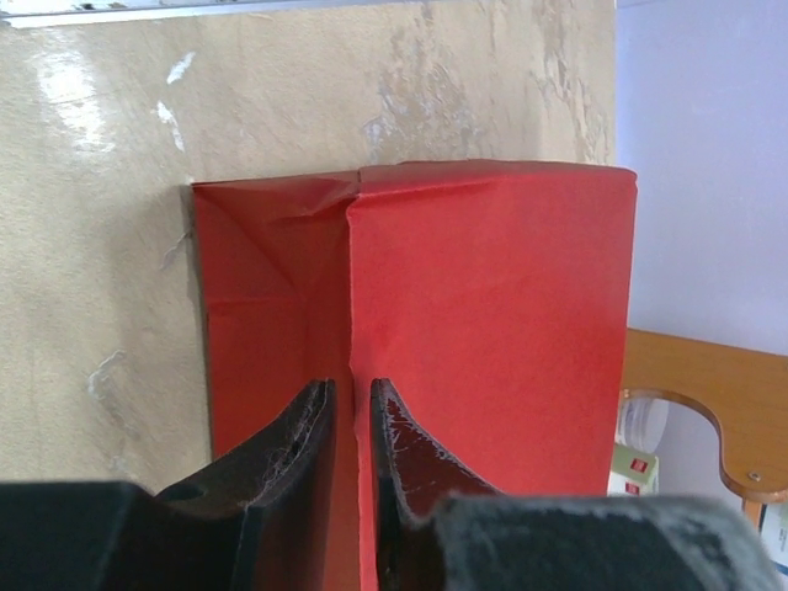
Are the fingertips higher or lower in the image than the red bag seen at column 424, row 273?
Lower.
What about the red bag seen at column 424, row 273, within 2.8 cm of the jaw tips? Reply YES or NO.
NO.
